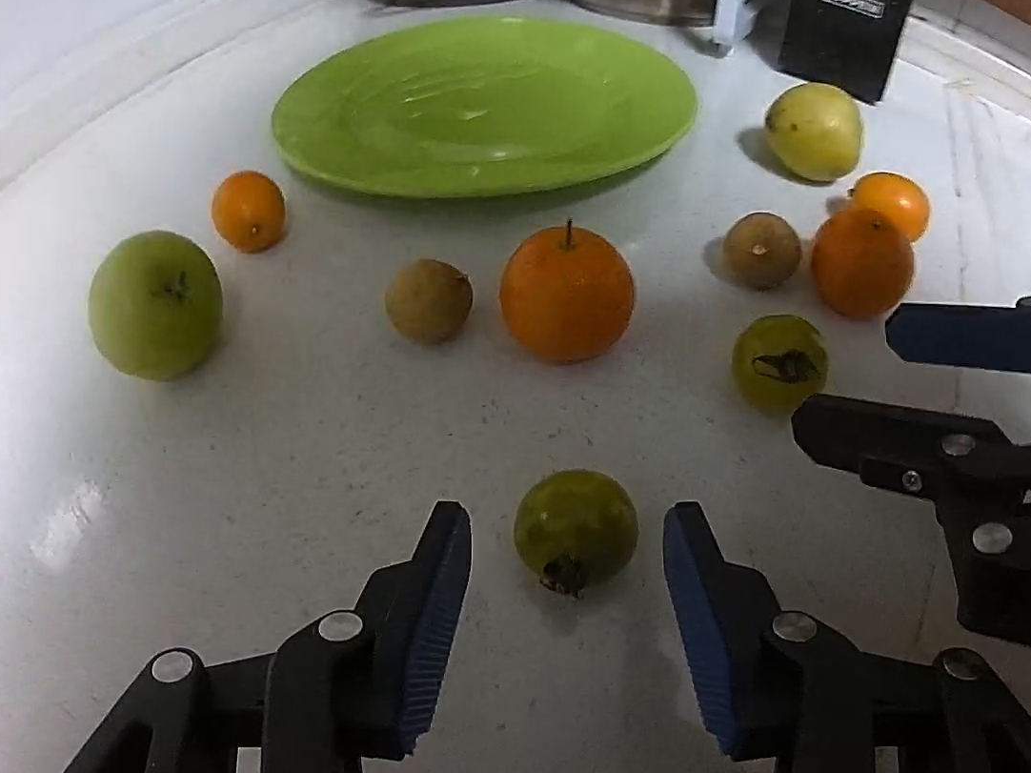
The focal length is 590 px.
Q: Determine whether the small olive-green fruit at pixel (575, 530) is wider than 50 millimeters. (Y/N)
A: N
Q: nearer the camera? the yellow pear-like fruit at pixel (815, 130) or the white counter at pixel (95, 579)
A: The white counter
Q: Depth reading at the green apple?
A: 147 millimeters
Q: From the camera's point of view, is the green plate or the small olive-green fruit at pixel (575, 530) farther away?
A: The green plate
